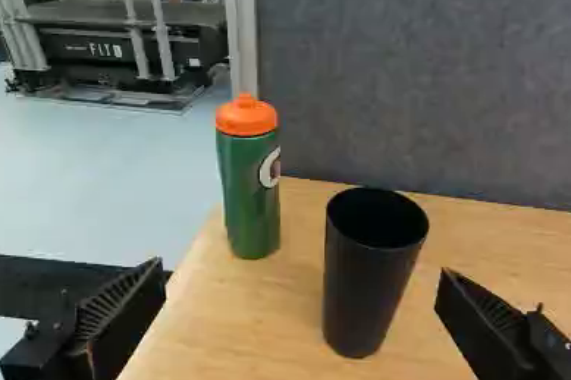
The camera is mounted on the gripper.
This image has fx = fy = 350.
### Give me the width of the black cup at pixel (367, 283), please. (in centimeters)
~7.7 centimeters

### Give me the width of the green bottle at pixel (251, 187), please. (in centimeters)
~7.0 centimeters

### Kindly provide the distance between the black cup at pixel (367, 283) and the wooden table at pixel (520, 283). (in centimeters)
~29.3 centimeters

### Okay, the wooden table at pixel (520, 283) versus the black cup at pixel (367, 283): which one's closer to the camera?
The black cup

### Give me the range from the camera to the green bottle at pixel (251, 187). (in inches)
~16.3 inches

